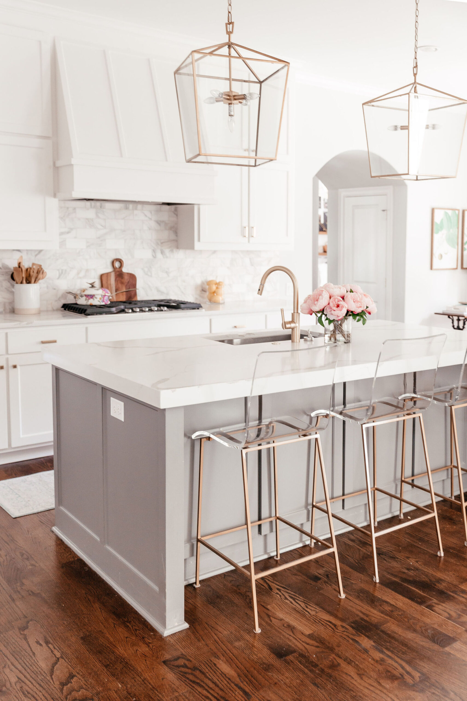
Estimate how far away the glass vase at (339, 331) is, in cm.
329.5
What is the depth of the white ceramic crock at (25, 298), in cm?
453.1
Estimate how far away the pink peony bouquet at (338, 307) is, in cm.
316.2
